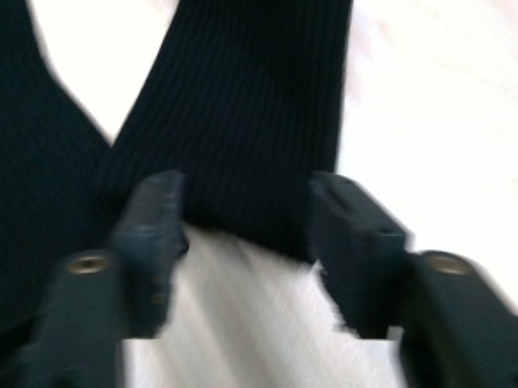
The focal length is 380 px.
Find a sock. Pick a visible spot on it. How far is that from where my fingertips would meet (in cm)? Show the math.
Where the fingertips would meet: at (242, 200), depth ≈ 11.2 cm
Sock: at (233, 121), depth ≈ 12.6 cm
Forward = object depth − fingertip depth = 12.6 − 11.2 = 1.4 cm
Right of the fingertips ≈ -0.2 cm
Down from the fingertips ≈ -2.5 cm
Distance = √(forward² + right² + down²) = √(1.4² + (-0.2)² + (-2.5)²) = 2.9 cm
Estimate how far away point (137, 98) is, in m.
0.140
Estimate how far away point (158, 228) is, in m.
0.072
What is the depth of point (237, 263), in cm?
12.8
